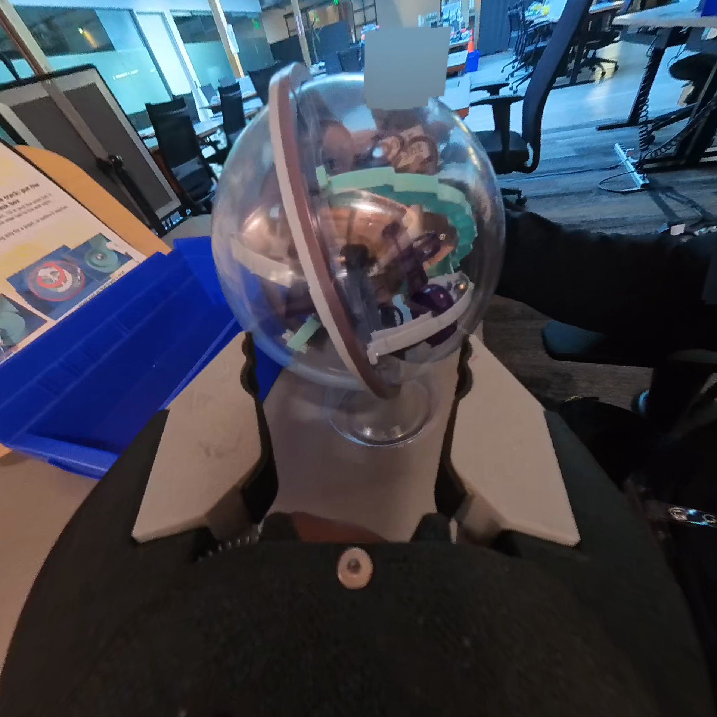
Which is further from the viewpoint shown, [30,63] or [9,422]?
[30,63]

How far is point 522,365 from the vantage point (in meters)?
1.221

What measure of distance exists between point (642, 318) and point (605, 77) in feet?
21.868

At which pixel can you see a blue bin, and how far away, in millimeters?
(97, 349), 336 millimeters

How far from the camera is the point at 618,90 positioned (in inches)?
149.57

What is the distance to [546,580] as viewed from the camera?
0.168 ft

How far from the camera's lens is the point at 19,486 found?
0.995ft

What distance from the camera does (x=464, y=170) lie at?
12.3 centimetres

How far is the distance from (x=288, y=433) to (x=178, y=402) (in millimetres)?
206

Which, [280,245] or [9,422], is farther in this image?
[9,422]

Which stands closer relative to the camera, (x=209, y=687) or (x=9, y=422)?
(x=209, y=687)

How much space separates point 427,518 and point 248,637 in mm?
35

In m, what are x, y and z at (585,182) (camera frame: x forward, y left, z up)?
(2.240, -1.689, 1.314)

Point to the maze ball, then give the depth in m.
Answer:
[359,232], 0.107 m

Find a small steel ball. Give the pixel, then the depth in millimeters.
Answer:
[461, 286], 121 millimeters

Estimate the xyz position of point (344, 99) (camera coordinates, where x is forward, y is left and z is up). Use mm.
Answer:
(119, 6, 102)

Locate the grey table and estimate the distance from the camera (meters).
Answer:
[306, 463], 0.261 meters

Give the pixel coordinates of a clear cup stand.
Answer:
[378,421]

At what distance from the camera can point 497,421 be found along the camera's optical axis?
8.3 centimetres

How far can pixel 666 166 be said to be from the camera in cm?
211.9

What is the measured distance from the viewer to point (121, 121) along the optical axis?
735mm

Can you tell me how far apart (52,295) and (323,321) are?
0.417 metres
